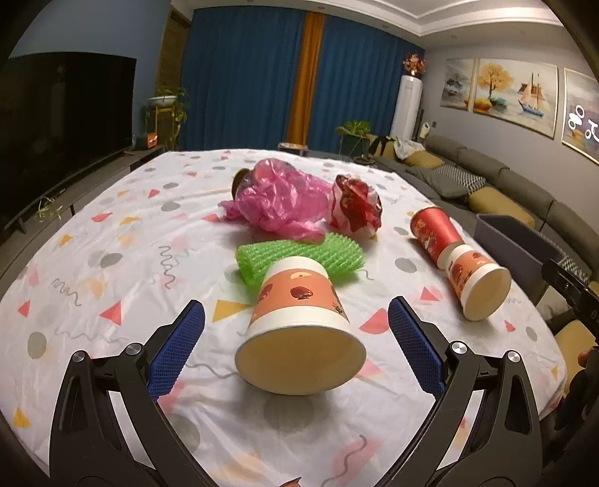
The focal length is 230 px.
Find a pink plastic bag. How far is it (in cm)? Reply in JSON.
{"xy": [283, 200], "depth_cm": 24.7}
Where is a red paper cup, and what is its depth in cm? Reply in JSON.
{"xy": [431, 225], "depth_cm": 28.8}
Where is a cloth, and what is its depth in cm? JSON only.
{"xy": [150, 245], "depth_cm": 23.1}
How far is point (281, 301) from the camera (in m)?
0.118
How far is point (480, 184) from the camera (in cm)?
154.8
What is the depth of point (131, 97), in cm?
126.5
